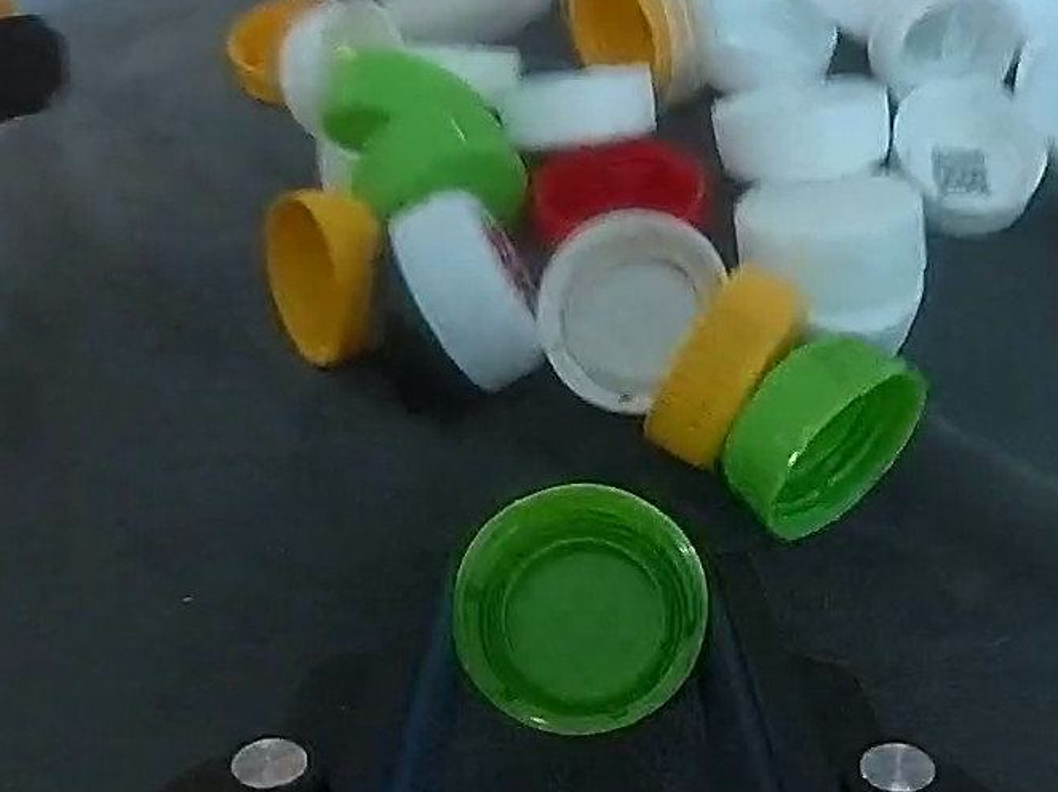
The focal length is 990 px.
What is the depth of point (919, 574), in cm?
14.0
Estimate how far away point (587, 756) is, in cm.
13.3
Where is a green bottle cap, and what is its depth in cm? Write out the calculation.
Pixel: (579, 601)
Endpoints: (453, 609), (707, 609)
Apparent size = 707 − 453 = 254 px
Physical size ≈ 2.9 cm
Distance = focal length × physical size ÷ apparent size = 990 × 2.9 ÷ 254 = 11.3 cm
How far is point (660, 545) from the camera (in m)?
0.11
